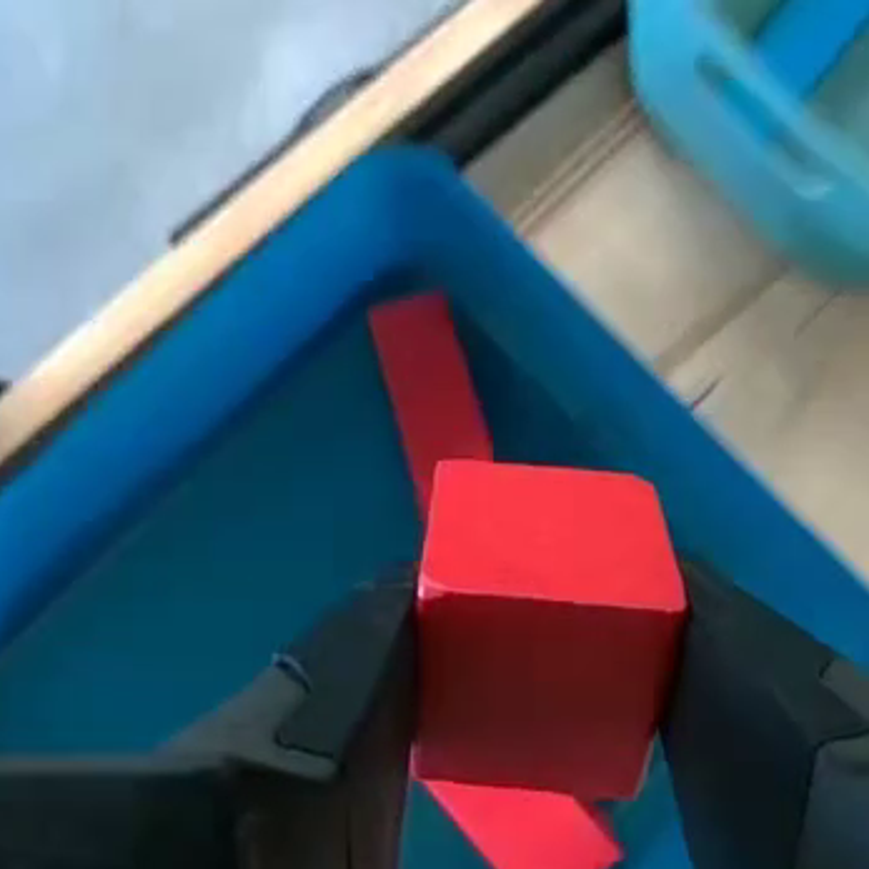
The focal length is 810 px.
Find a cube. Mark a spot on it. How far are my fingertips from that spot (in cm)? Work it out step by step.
Where the fingertips would meet: at (534, 600), depth ≈ 11.0 cm
Cube: at (549, 612), depth ≈ 8.4 cm
Ahead = object depth − fingertip depth = 8.4 − 11.0 = -2.6 cm
Right of the fingertips ≈ -0.1 cm
Down from the fingertips ≈ -0.3 cm
Total distance = √(ahead² + right² + down²) = √((-2.6)² + (-0.1)² + (-0.3)²) = 2.6 cm
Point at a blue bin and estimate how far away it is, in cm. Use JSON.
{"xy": [111, 599], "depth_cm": 25.7}
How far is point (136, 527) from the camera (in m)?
0.258
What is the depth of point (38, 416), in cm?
26.5
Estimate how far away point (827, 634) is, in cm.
21.8
